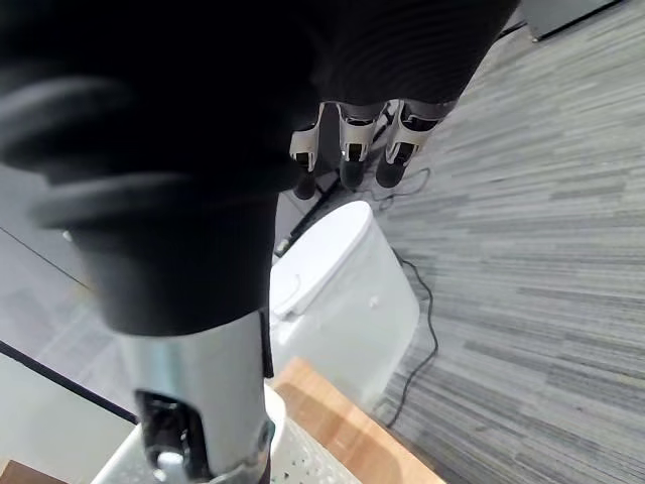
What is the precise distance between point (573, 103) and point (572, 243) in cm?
67.7

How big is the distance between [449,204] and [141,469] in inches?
47.73

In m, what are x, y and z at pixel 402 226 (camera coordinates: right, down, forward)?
(0.384, -0.120, 1.332)

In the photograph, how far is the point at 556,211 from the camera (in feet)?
2.810

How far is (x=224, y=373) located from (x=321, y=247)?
81.0cm

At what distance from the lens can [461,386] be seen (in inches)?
28.83

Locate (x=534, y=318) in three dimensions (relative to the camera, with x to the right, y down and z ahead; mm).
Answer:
(520, 152, 724)

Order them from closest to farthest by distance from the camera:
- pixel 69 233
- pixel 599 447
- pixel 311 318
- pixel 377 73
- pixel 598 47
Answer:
pixel 69 233
pixel 377 73
pixel 599 447
pixel 311 318
pixel 598 47

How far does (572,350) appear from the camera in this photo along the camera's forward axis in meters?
0.635

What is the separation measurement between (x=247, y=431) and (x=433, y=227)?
120.7 cm

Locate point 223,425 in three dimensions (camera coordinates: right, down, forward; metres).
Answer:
(-0.021, 0.038, 0.069)

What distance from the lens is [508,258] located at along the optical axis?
86.4 cm

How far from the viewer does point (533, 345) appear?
68.9 centimetres

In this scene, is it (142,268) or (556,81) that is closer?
(142,268)

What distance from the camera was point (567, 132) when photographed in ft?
3.349

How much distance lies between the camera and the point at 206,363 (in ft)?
0.210

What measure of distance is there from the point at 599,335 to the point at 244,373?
82.4 centimetres

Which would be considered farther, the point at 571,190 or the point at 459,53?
the point at 571,190

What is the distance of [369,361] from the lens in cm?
87.4

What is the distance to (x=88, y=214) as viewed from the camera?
4.9 cm

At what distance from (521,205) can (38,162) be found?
1.148 m

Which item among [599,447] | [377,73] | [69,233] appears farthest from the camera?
[599,447]

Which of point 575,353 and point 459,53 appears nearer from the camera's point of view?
point 459,53
